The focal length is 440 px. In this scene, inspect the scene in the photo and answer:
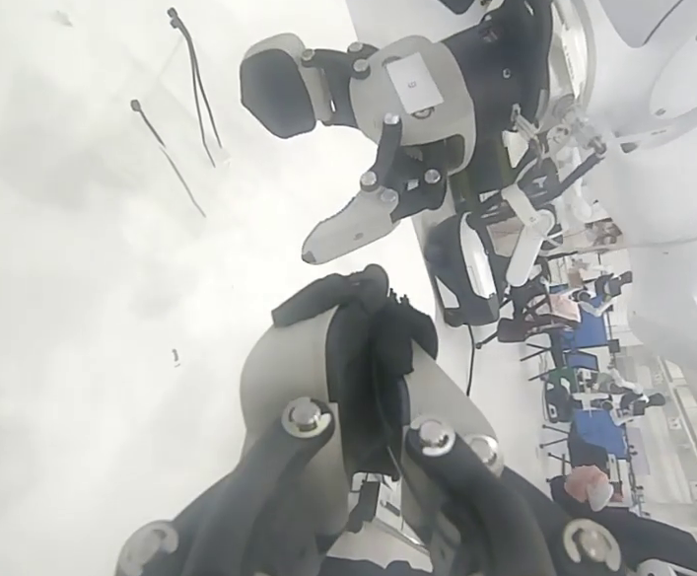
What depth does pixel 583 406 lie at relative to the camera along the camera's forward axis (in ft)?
14.508

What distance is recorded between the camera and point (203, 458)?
302 millimetres

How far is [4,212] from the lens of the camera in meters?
0.237

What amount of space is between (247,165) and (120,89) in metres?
0.115

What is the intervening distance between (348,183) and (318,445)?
1.684 ft

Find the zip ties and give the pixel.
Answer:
[196,90]

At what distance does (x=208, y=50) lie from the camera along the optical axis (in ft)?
1.294

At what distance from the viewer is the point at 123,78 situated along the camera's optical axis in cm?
31.6

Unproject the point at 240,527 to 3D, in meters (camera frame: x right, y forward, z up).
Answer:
(-0.017, 0.069, -0.039)

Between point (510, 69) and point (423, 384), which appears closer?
point (423, 384)

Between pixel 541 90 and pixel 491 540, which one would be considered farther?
pixel 541 90

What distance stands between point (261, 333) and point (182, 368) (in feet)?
0.275

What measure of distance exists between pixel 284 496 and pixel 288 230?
1.241 feet

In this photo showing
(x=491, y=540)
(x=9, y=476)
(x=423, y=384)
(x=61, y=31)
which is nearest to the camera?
(x=491, y=540)

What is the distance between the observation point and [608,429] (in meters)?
4.333

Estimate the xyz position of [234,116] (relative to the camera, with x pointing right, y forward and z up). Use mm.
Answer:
(-97, 406, 147)

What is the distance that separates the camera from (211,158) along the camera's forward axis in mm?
371

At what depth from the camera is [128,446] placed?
0.262 meters
